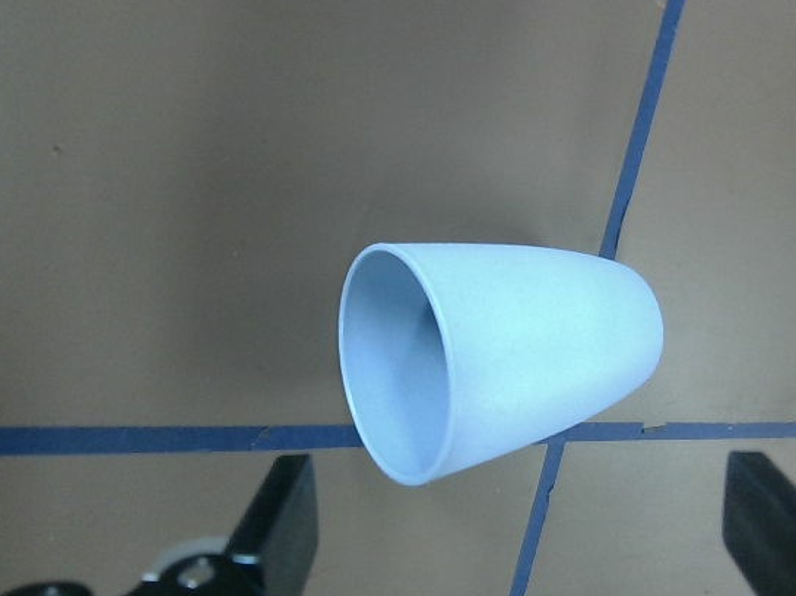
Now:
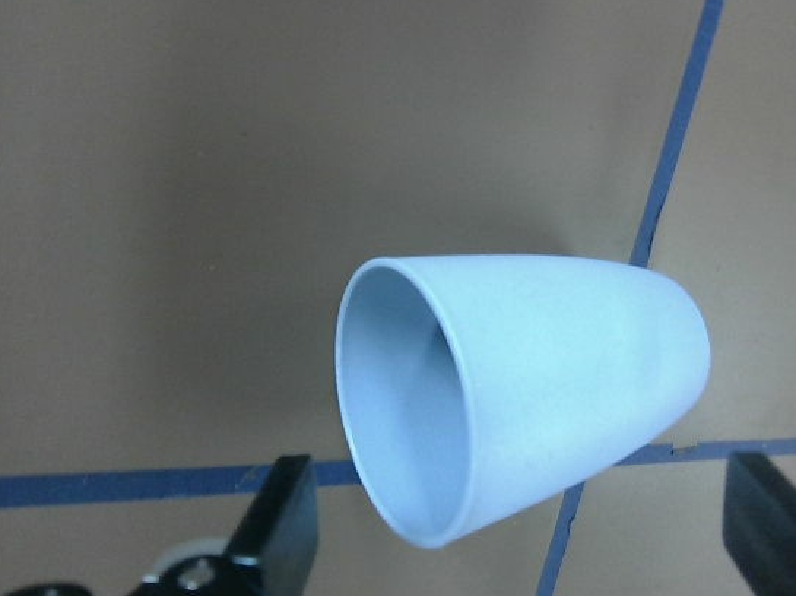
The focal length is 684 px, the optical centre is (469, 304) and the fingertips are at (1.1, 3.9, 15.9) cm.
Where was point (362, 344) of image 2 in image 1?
[363, 318]
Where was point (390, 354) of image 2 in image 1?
[386, 329]
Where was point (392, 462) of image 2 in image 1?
[386, 421]
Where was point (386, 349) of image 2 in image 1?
[383, 325]
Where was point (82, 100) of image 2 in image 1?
[130, 112]
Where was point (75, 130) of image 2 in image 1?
[123, 137]
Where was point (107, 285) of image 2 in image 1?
[145, 268]
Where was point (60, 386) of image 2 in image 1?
[104, 352]
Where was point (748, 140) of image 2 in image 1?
[703, 152]
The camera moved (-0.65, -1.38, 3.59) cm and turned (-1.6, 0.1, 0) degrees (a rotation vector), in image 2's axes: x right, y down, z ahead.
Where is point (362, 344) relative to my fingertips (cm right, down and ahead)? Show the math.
In image 1: (363, 318)
Lens distortion: small
Corrected for the turn = (363, 318) rotated by (1.6, -0.1, 0) degrees = (362, 299)
Parallax in y = 299 - 344 = -45 px
Pixels from centre = 299 - 304 = -5 px
Depth = (focal length × move down - pixels from centre × move ahead) / parallax = (684 × (-1.38) - (-5) × 3.59) / (-45) = (-943.92 - (-17.95)) / (-45) = -925.97 / (-45) = 20.6 cm
Right of the camera = (x - centre x) × depth / focal length = (362 - 469) × 20.6 / 684 = -3.2 cm
Down from the camera = (y - centre y) × depth / focal length = (344 - 304) × 20.6 / 684 = 1.2 cm
From the fingertips = (right, down, depth) - fingertips = (-3.2, 1.2, 20.6) - (1.1, 3.9, 15.9) = (-4.3, -2.7, 4.7) cm
Would the fingertips close on that exact spot? no
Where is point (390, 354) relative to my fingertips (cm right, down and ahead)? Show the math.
In image 1: (386, 329)
Lens distortion: small
Corrected for the turn = (386, 329) rotated by (1.6, -0.1, 0) degrees = (385, 310)
Parallax in y = 310 - 354 = -44 px
Pixels from centre = 310 - 304 = 6 px
Depth = (focal length × move down - pixels from centre × move ahead) / parallax = (684 × (-1.38) - 6 × 3.59) / (-44) = (-943.92 - 21.54) / (-44) = -965.46 / (-44) = 21.9 cm
Right of the camera = (x - centre x) × depth / focal length = (390 - 469) × 21.9 / 684 = -2.5 cm
Down from the camera = (y - centre y) × depth / focal length = (354 - 304) × 21.9 / 684 = 1.6 cm
From the fingertips = (right, down, depth) - fingertips = (-2.5, 1.6, 21.9) - (1.1, 3.9, 15.9) = (-3.6, -2.3, 6.0) cm
Would the fingertips close on that exact spot? no
